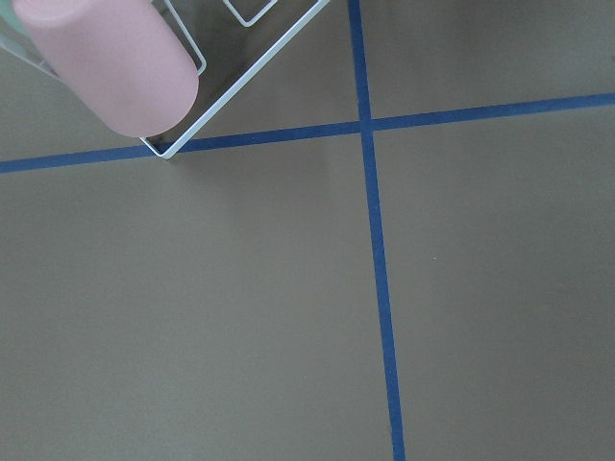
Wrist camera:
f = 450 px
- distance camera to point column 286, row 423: 0.379 m
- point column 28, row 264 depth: 0.390 m
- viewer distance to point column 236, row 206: 0.380 m
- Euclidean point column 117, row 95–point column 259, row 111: 0.132 m
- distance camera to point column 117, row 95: 0.271 m
